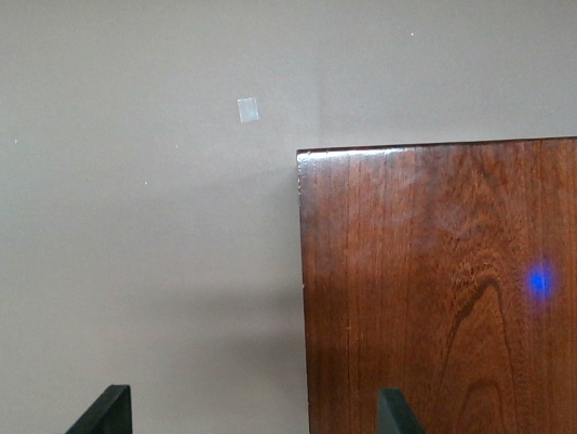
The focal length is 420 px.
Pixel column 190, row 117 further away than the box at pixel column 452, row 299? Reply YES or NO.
YES
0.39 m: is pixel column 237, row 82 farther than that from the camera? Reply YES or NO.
YES
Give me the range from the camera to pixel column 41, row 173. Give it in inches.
Looks like 21.8 in.
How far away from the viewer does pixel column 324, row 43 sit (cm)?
I'd say 54.0 cm.
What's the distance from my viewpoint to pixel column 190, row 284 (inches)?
Maybe 22.1 in.
